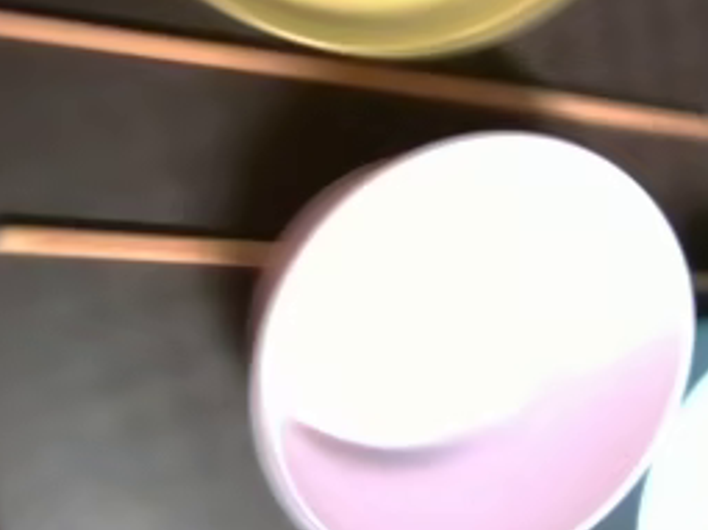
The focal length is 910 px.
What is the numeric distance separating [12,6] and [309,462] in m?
0.15

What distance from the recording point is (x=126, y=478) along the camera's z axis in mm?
259

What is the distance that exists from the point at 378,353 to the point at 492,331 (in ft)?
0.13

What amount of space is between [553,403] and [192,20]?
0.16 m

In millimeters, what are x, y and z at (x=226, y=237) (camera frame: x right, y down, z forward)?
(-38, -8, 263)

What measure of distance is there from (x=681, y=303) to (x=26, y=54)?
0.19 metres

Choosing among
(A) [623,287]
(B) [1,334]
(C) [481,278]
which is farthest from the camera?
(C) [481,278]

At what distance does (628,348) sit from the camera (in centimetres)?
27.3

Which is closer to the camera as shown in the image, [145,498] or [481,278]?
[145,498]

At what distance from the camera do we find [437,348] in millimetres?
293

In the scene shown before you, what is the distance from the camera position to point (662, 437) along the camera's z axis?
0.26 meters

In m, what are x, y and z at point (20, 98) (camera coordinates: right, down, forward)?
(-0.091, -0.046, 0.236)

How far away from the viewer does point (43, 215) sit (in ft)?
0.79

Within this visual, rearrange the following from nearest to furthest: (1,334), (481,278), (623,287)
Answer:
(1,334) → (623,287) → (481,278)

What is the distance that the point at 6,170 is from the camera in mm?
236

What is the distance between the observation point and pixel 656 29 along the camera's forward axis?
31.1 cm

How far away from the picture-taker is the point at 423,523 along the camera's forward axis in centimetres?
27.7

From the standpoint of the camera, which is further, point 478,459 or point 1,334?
point 478,459

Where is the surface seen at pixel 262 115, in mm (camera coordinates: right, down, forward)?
(-27, -43, 263)

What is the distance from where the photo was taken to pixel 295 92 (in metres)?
0.27

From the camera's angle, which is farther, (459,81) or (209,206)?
(459,81)

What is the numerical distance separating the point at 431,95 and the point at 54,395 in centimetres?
14.4

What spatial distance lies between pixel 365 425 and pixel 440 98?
0.10 metres
